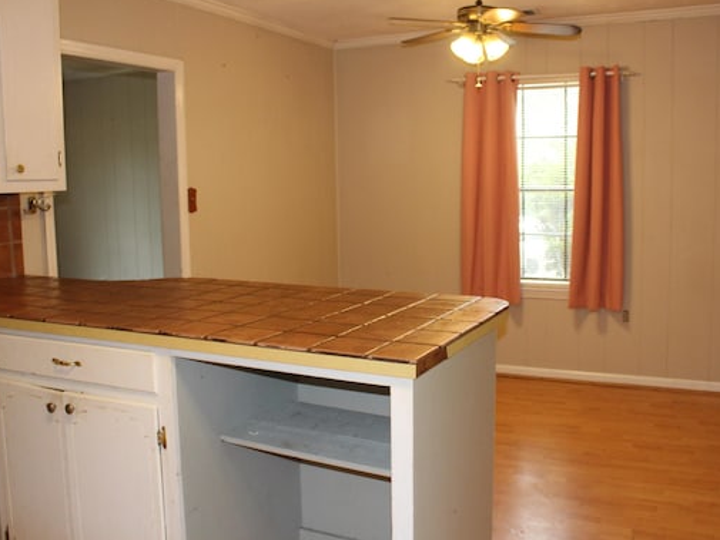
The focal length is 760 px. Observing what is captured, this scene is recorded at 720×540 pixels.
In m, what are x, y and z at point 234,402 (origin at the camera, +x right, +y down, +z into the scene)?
(-0.39, 0.41, 2.37)

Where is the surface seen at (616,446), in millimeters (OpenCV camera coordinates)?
(1319, 908, 3888)

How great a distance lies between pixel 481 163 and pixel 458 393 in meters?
3.29

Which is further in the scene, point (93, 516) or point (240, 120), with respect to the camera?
point (240, 120)

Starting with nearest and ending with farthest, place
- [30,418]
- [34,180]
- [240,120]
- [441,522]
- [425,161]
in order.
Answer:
[441,522] → [30,418] → [34,180] → [240,120] → [425,161]

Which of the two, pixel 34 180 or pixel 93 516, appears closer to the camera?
pixel 93 516

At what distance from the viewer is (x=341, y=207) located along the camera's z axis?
574cm

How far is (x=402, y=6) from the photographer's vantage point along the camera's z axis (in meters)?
4.37

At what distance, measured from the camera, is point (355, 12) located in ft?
14.9

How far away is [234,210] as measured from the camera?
4.55 metres

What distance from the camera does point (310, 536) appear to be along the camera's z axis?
8.93ft

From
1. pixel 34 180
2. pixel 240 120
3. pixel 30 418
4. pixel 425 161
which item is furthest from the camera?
pixel 425 161

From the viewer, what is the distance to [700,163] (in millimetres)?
4641

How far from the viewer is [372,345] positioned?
1.88 metres

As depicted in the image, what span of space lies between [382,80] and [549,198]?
57.8 inches

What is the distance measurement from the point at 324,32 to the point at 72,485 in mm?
3649

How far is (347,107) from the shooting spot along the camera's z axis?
562 cm

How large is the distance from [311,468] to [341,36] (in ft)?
11.6

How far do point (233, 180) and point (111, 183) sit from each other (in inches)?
85.0

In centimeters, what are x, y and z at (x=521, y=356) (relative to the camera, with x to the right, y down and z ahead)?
(112, 60, 526)

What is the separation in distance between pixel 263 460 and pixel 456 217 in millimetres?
3189

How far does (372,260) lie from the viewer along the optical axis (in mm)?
5682
